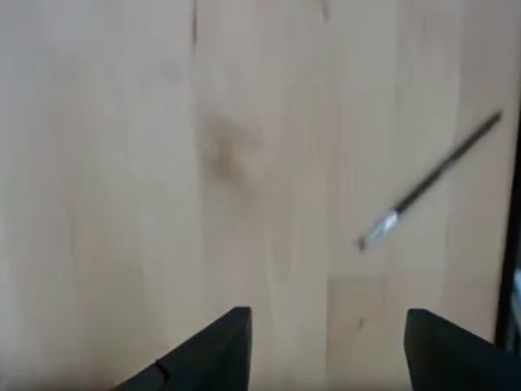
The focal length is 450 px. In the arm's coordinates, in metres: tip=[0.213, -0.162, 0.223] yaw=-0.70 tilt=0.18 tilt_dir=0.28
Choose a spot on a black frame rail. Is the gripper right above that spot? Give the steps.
Black frame rail: at (520, 201)
Spot straight below the gripper: (268, 213)
Offset right in the image ≈ 0.194 m
Offset up in the image ≈ 0.007 m
Image right, in the arm's axes = (cos(yaw), sin(yaw)) = (cos(-0.70), sin(-0.70)) = (0.765, -0.644)
Image up, in the arm's axes = (-sin(yaw), cos(yaw)) = (0.644, 0.765)
Move = offset right × image right + offset up × image up = 0.194 × (0.765, -0.644) + 0.007 × (0.644, 0.765) = (0.153, -0.120) m
New position = tip + move = (0.213, -0.162) + (0.153, -0.120) = (0.366, -0.282) m
Length of the move = √(0.153² + (-0.120)²) = 0.194 m
Lined up (within 0.02 m)? 0.194 ≥ 0.02, so no
